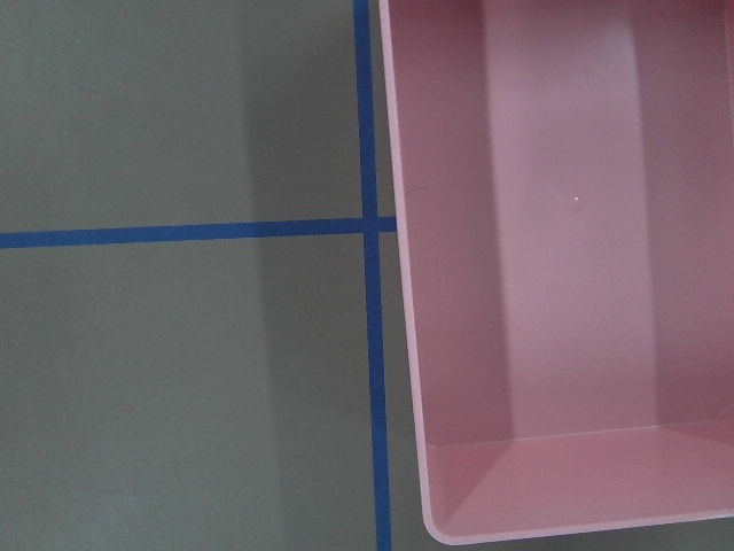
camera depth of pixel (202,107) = 13.5 in
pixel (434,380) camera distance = 13.7 in
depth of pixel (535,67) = 13.5 in
